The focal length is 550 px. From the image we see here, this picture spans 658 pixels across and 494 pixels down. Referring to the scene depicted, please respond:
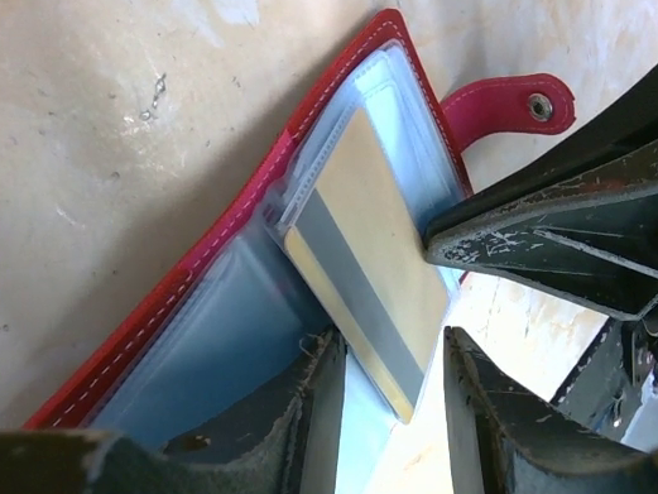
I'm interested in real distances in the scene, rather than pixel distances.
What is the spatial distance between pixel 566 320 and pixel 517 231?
0.525 ft

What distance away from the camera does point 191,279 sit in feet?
0.43

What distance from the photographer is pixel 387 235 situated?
0.17m

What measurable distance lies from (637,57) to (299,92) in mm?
259

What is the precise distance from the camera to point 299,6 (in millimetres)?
147

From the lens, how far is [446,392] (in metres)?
0.13

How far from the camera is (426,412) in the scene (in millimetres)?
219

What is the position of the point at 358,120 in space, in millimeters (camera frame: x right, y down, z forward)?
(9, -35, 154)

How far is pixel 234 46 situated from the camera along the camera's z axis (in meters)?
0.14

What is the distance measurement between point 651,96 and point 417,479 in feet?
0.55

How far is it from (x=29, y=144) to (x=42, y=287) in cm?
2.8

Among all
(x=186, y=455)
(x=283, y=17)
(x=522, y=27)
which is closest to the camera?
(x=186, y=455)

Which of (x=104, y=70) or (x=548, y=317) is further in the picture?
(x=548, y=317)

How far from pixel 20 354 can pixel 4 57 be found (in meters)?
0.06

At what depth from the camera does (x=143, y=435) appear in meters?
0.13

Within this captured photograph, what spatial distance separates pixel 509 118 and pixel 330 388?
12.5cm

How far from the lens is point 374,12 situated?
0.17 metres

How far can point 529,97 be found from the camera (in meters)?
0.18

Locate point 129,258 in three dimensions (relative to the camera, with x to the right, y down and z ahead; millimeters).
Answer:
(-44, 3, 128)

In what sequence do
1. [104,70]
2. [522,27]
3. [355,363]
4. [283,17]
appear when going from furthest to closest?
1. [522,27]
2. [355,363]
3. [283,17]
4. [104,70]

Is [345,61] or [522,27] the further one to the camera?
[522,27]

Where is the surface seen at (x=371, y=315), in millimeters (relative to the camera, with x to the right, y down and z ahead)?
(13, 20, 162)

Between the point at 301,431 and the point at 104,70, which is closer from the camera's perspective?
the point at 301,431
